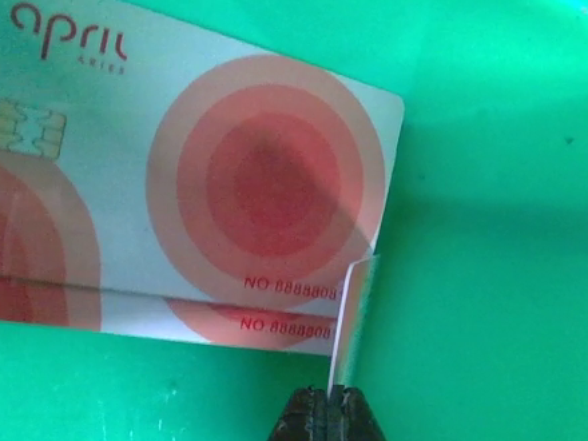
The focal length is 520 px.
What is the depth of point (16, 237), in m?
0.094
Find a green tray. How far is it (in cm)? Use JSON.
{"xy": [551, 332], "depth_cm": 9.1}
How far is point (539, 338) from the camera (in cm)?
9.3
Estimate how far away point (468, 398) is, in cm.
10.6
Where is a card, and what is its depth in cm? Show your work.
Position in the image: (144, 154)
Endpoints: (145, 294), (199, 28)
Size in the image = sqrt((199 - 145)^2 + (294 - 28)^2) = 271 px
True size: about 5.4 cm
Distance from the camera = focal length * true size / size in the image = 520 * 5.4 / 271 = 10.4 cm
